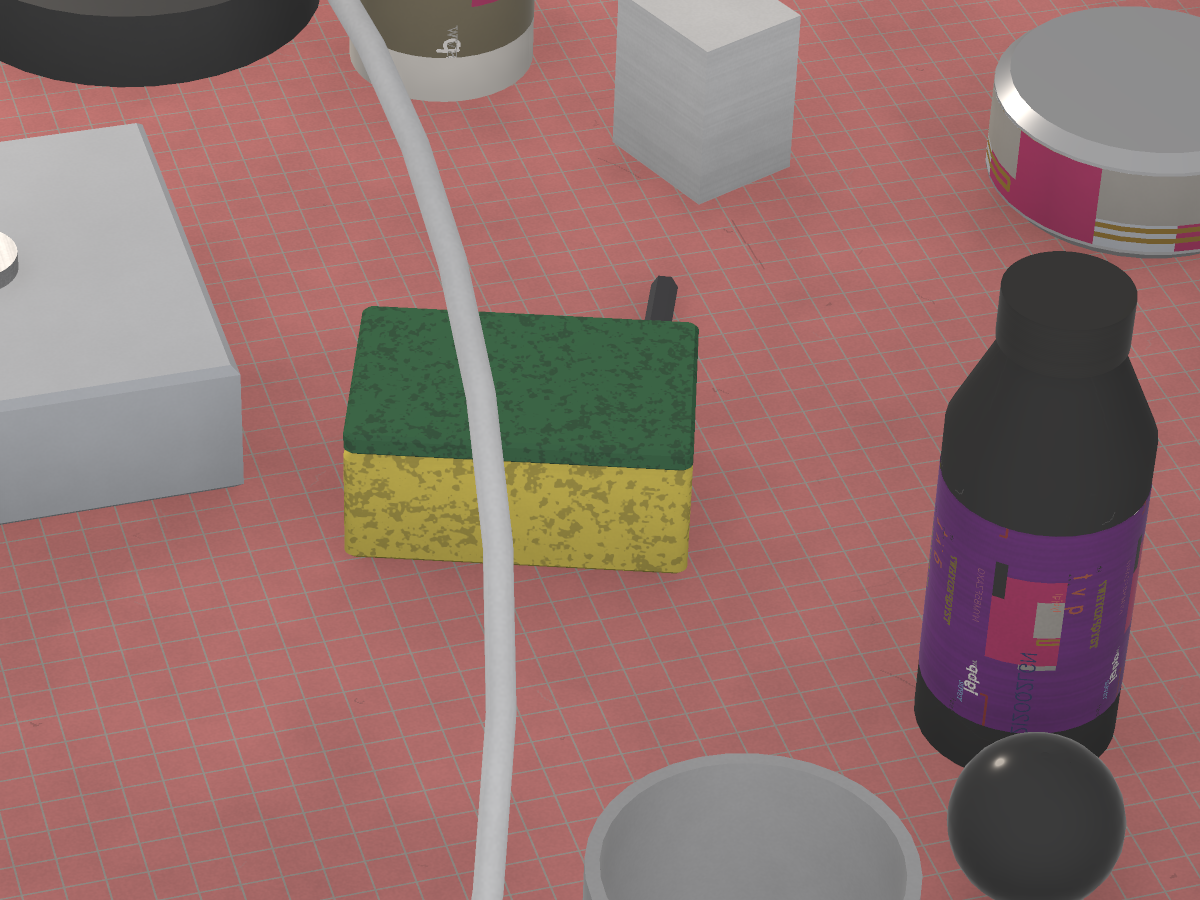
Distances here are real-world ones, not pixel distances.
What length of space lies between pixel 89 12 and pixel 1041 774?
16.23 inches

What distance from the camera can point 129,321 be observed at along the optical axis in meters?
0.971

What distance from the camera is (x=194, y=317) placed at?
0.973 meters

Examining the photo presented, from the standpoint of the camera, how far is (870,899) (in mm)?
786

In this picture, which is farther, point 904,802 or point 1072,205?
point 1072,205

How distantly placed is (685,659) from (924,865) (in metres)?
0.088

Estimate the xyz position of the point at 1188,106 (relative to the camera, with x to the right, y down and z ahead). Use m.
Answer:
(0.163, -0.095, 1.073)

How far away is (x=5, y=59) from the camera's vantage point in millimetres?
1135

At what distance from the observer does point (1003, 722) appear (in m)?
0.893

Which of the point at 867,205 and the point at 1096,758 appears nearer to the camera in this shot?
the point at 1096,758

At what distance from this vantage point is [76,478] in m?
0.962

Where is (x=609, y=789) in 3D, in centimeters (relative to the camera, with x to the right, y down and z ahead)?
(0.2, 7.9, 89.6)

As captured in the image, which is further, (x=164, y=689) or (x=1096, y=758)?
(x=164, y=689)

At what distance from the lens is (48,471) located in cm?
95.8

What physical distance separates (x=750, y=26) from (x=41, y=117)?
0.684 ft

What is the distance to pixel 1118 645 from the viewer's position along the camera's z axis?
35.06 inches

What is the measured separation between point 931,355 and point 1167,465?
0.074 m
